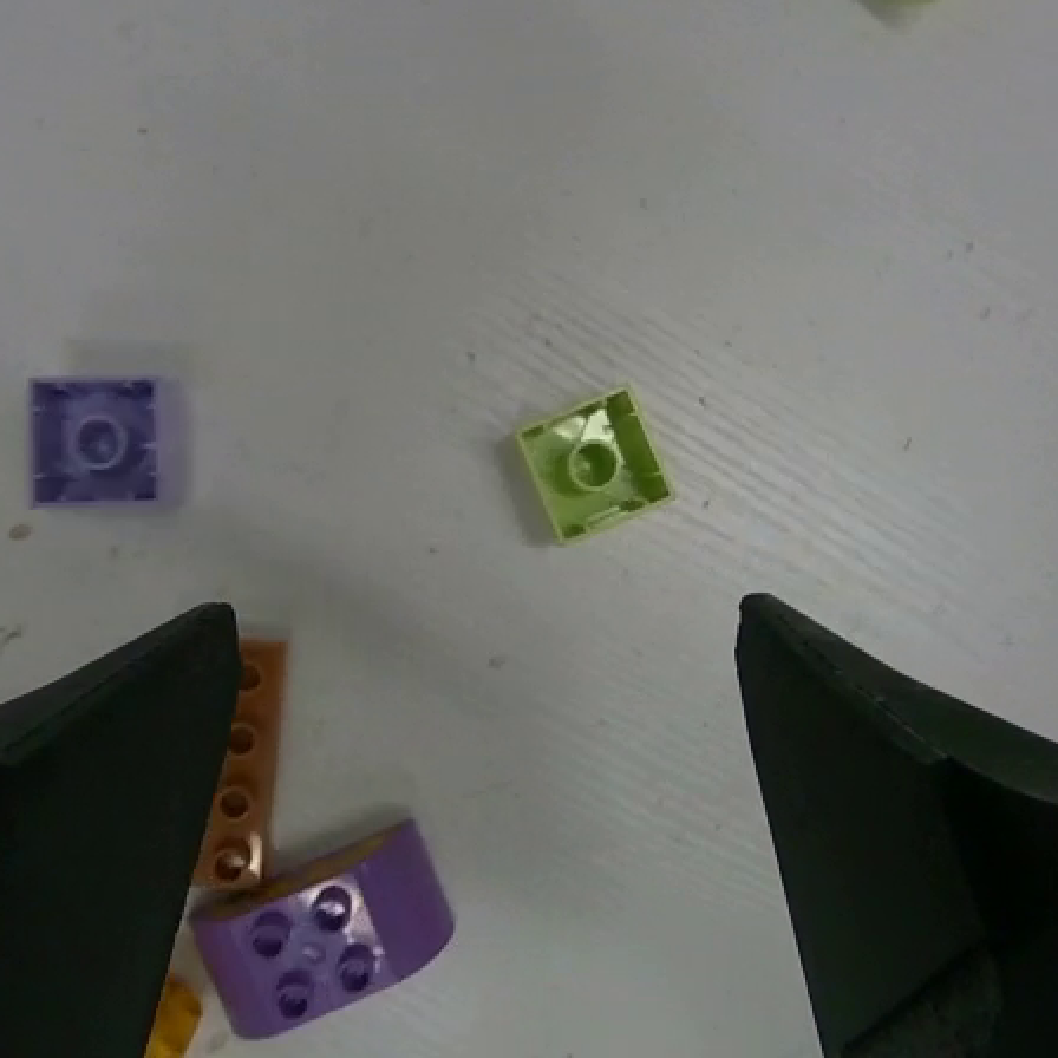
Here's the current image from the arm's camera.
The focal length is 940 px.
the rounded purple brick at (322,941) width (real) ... 35 millimetres
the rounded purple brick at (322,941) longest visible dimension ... 60 millimetres
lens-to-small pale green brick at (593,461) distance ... 233 millimetres
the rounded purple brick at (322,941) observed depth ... 226 millimetres
